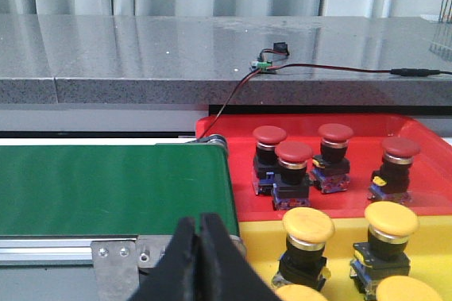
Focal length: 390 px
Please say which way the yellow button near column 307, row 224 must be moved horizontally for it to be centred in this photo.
left

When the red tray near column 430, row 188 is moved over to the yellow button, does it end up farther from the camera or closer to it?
closer

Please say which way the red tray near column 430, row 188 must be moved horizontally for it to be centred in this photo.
left

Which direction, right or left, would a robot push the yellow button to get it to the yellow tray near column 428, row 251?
right

